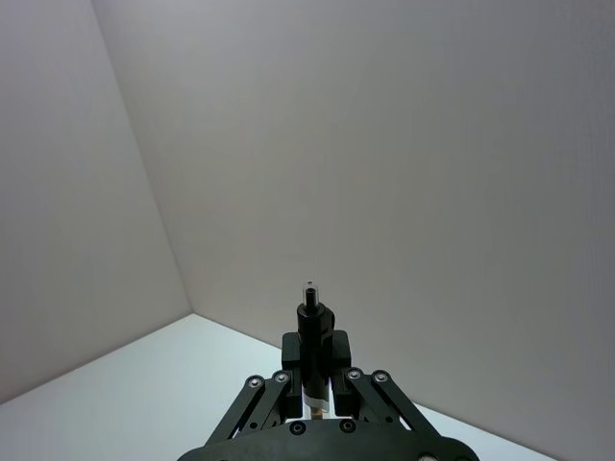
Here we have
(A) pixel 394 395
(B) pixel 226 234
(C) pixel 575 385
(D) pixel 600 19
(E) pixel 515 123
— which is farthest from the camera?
(B) pixel 226 234

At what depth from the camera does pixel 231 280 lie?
2.383 ft

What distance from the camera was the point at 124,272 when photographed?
2.644 feet

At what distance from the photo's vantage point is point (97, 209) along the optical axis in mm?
758

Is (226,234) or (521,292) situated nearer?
(521,292)

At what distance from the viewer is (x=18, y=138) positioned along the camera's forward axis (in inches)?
25.88

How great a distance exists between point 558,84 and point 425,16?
11.7 centimetres

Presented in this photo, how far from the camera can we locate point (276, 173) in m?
0.517

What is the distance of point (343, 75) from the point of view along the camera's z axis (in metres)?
0.383

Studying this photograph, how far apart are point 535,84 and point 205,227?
599 millimetres

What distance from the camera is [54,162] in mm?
698

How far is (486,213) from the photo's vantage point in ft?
1.048

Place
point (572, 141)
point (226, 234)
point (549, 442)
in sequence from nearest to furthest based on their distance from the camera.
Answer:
point (572, 141), point (549, 442), point (226, 234)

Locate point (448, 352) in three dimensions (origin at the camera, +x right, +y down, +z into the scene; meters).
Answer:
(0.152, 0.129, 0.398)

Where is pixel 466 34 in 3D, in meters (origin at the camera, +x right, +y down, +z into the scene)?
(0.124, -0.151, 0.287)

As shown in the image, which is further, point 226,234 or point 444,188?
point 226,234

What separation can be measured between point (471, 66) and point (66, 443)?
0.696 meters

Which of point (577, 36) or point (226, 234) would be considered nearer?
point (577, 36)

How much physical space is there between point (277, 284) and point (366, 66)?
363 millimetres

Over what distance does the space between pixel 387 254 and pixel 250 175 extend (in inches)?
9.85

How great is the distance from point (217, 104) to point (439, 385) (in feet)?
1.580

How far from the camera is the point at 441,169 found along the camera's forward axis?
1.107 ft

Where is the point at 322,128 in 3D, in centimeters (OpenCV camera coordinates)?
(2.0, -11.7, 42.9)
